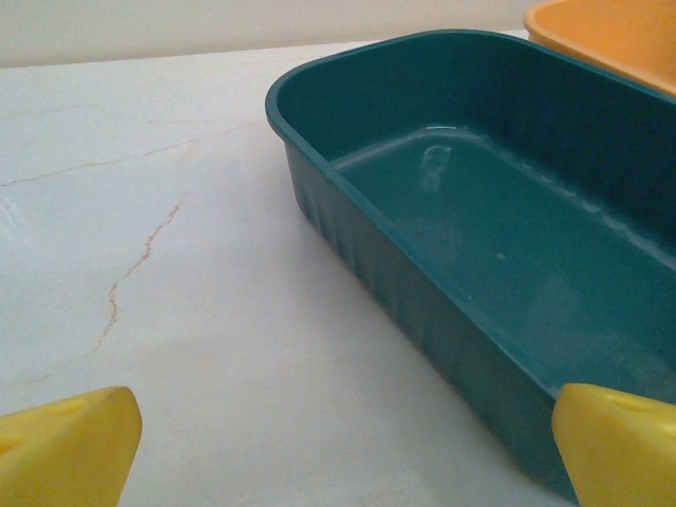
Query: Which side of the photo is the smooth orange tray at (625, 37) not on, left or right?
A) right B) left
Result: B
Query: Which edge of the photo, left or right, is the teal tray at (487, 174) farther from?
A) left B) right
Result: A
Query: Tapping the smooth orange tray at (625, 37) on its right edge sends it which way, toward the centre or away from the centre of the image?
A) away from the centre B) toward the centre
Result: B
